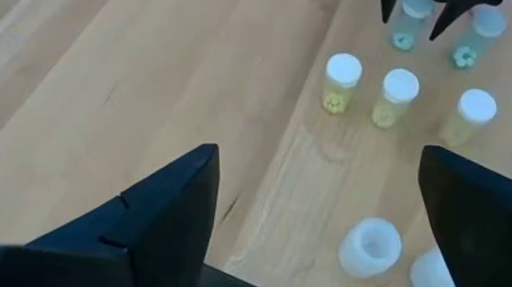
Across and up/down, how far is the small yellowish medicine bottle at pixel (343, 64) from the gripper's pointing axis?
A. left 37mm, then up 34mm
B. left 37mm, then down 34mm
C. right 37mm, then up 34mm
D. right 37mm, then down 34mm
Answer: D
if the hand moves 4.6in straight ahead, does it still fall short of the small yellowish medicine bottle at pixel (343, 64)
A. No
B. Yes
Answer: B
